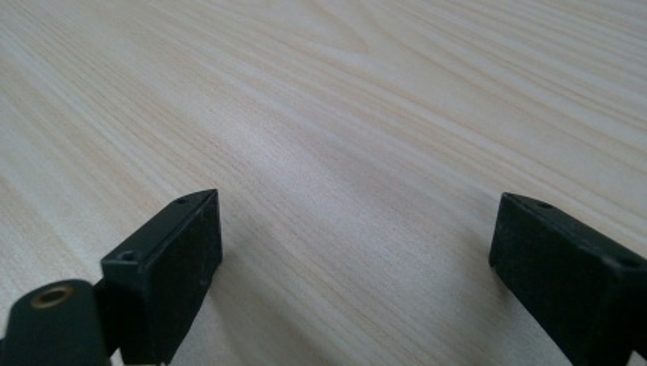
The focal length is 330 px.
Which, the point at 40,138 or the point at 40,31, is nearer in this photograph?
the point at 40,138

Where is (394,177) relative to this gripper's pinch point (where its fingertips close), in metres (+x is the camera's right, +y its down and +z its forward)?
(0.016, -0.008, 0.003)

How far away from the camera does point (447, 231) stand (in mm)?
106

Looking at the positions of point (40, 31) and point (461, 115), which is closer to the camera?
point (461, 115)

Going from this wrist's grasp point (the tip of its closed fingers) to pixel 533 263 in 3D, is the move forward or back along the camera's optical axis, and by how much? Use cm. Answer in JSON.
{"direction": "back", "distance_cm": 3.7}

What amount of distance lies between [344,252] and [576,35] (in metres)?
0.150

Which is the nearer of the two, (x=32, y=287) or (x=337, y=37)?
(x=32, y=287)

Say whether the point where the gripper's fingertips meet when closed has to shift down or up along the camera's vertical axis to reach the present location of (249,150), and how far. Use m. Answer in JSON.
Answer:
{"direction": "up", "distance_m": 0.018}

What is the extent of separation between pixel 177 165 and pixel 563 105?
0.150 metres

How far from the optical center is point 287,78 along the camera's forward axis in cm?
13.8

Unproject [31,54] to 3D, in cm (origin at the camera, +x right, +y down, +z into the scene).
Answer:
(-12.8, -5.6, 14.5)

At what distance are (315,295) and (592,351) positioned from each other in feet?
0.207

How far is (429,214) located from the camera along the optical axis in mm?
109

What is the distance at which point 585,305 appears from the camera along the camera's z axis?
6.2 centimetres

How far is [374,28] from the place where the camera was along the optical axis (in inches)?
6.05

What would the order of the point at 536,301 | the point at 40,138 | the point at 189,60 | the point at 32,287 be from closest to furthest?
the point at 536,301 < the point at 32,287 < the point at 40,138 < the point at 189,60

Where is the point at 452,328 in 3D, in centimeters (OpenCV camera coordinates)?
(3.6, 4.1, 9.3)

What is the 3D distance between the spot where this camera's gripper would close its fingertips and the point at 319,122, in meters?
0.034

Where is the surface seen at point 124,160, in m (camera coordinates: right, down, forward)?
(-0.071, -0.008, 0.118)

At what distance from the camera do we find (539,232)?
0.240 feet

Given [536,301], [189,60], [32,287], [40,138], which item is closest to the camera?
[536,301]

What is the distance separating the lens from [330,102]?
5.18 inches

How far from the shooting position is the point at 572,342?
0.214ft

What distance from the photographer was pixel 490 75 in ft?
0.457

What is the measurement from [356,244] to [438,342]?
35 mm

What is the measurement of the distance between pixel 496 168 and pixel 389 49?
0.069m

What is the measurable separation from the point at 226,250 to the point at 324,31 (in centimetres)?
10.8
